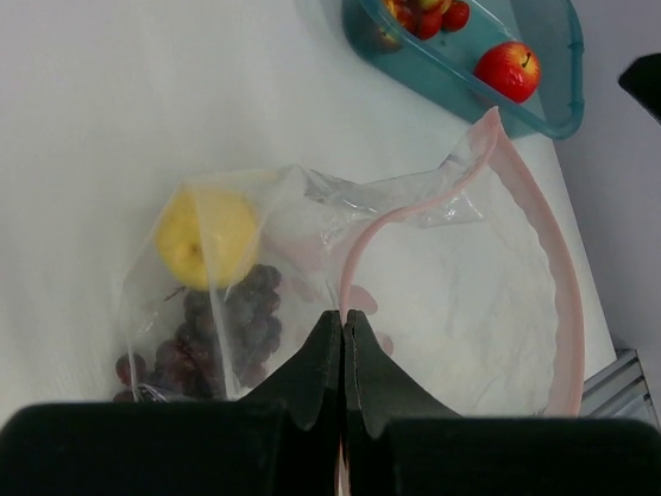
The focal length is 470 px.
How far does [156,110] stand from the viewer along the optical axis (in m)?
0.406

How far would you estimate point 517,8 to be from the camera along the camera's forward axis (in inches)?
26.37

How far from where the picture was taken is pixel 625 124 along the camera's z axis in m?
0.657

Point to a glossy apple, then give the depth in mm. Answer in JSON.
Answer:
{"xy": [510, 69], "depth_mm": 569}

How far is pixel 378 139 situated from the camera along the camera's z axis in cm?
52.8

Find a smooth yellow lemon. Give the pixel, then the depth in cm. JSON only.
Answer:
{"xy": [205, 233], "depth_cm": 31.3}

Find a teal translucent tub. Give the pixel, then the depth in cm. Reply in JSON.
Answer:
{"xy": [570, 74], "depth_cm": 63.5}

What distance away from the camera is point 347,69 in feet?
1.728

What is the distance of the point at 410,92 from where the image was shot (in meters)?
0.570

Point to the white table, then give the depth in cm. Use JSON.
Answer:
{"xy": [74, 119], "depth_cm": 37.1}

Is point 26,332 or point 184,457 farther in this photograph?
point 26,332

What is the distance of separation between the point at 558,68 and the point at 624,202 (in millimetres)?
221

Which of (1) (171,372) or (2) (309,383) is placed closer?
(2) (309,383)

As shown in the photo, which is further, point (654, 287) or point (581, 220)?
point (581, 220)

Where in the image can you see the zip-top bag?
[465, 299]

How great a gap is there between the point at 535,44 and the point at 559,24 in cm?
4.0

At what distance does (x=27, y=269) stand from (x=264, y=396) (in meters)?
0.326

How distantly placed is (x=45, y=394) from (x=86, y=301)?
0.227 ft

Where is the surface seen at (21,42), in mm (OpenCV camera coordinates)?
(-237, -158, 364)

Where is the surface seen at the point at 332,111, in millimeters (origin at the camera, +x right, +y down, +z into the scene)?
(2, -146, 503)

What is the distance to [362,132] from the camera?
0.518 meters

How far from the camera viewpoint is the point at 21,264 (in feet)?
1.090
